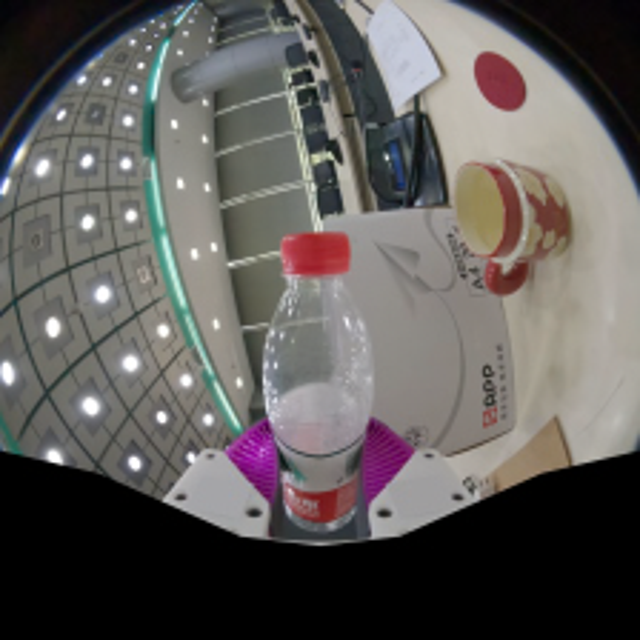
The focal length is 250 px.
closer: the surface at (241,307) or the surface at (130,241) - the surface at (130,241)
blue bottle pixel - blue bottle not found
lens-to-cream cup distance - 0.12m
